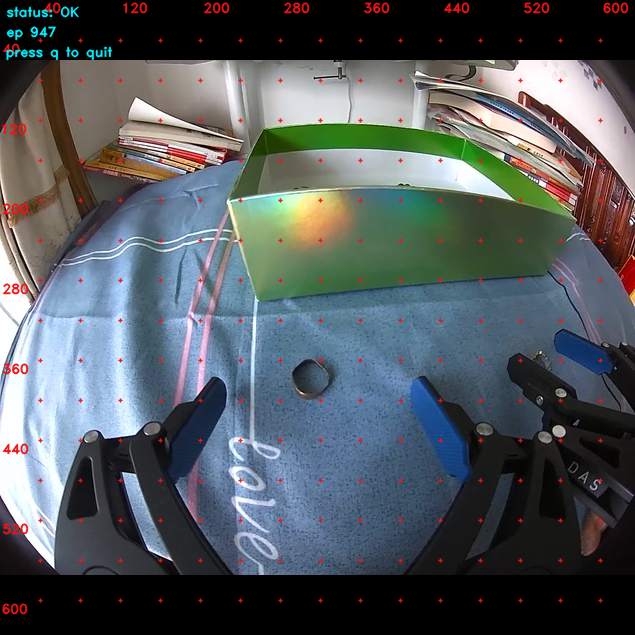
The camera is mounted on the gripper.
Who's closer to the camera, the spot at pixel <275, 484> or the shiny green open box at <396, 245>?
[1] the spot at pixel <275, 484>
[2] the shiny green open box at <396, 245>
[1] the spot at pixel <275, 484>
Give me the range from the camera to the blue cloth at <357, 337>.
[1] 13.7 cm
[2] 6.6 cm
[1] 13.7 cm
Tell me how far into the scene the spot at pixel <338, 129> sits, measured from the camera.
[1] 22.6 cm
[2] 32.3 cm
[1] 22.6 cm
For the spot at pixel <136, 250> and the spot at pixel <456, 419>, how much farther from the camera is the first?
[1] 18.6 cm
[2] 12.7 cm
[2] 12.7 cm
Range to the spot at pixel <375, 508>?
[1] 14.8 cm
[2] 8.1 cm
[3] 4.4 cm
[2] 8.1 cm
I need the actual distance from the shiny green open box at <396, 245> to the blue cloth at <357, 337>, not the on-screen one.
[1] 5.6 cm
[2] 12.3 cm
[1] 5.6 cm
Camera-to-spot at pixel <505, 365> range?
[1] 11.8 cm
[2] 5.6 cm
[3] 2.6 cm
[1] 11.8 cm
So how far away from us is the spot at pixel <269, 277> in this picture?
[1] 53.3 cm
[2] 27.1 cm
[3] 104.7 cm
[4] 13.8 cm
[4] 13.8 cm
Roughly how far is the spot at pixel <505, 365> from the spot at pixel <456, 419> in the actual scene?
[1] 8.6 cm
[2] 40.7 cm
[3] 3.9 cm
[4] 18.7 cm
[1] 8.6 cm
